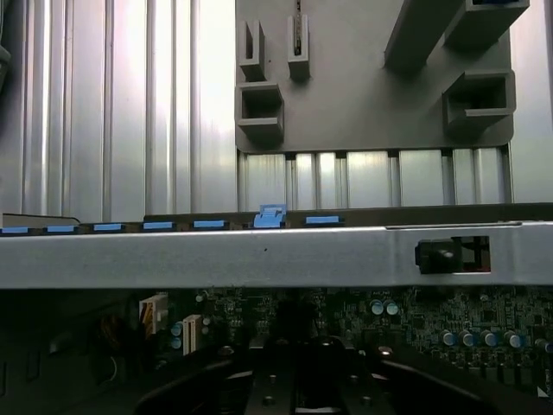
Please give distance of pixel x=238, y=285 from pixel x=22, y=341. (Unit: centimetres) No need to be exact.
13 cm
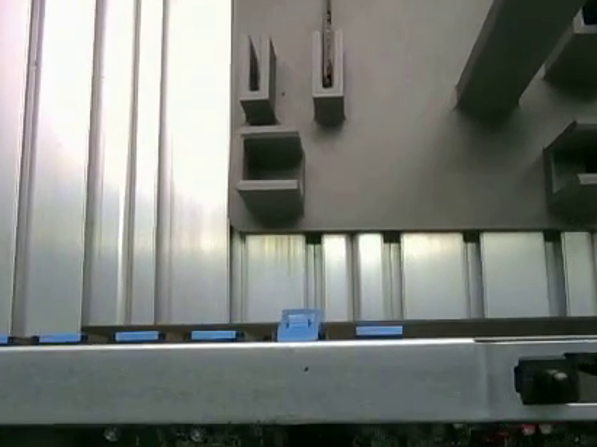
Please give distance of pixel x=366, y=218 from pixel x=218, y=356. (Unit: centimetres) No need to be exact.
19 cm
